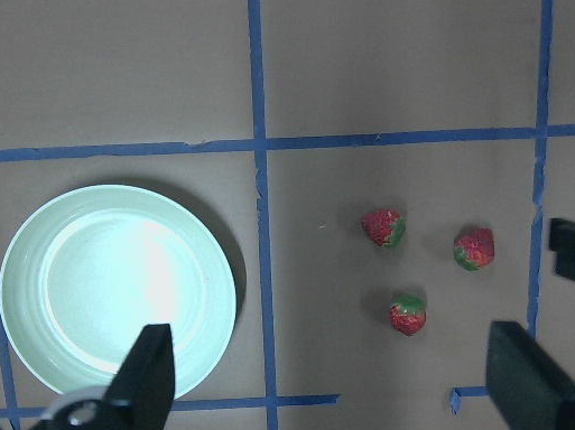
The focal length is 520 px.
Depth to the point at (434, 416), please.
49.0 centimetres
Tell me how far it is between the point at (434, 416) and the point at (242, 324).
20.0 centimetres
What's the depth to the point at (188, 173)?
44.3 centimetres
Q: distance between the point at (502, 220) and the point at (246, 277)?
23.0 centimetres
